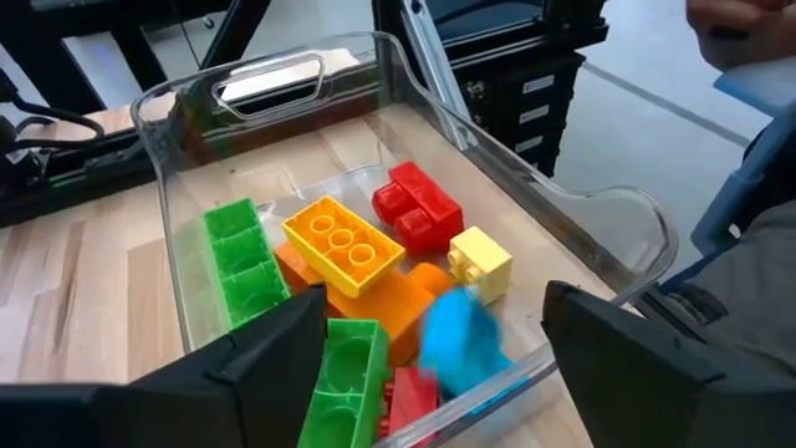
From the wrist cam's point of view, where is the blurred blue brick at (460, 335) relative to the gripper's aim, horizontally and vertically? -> Right by 16mm, down by 50mm
